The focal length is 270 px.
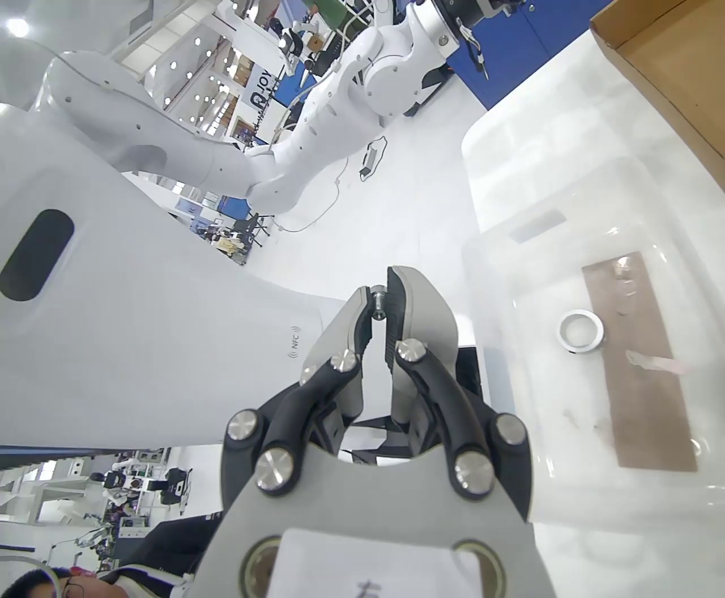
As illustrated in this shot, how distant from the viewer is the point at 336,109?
39.1cm

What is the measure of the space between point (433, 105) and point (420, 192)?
0.796 metres

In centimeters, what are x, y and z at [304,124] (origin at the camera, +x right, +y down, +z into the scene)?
(-10.8, -26.1, 42.8)

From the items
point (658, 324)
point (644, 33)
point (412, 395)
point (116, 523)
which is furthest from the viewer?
point (116, 523)

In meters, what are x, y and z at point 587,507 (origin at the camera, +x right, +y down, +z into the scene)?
(0.213, 0.220, 0.251)

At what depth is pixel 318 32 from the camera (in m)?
2.611

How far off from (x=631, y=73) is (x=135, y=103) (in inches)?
24.39

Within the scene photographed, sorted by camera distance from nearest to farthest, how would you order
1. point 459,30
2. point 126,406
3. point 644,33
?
point 126,406 → point 459,30 → point 644,33

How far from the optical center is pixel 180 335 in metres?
0.240

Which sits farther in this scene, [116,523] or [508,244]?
[116,523]

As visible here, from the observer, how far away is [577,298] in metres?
0.324

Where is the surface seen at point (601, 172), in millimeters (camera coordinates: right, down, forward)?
(230, -114, 264)

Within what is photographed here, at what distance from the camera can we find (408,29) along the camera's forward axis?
0.330 meters

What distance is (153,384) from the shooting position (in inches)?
8.78

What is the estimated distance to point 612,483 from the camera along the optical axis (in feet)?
0.800

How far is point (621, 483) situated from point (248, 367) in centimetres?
38.6

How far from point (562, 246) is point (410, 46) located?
325 mm

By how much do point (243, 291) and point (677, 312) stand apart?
449 millimetres

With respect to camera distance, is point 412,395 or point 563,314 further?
point 563,314

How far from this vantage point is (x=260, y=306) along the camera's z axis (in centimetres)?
31.8

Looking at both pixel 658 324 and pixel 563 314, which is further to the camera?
pixel 563 314

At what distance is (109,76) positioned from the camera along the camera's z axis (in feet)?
0.887

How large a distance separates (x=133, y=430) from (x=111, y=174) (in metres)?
0.229
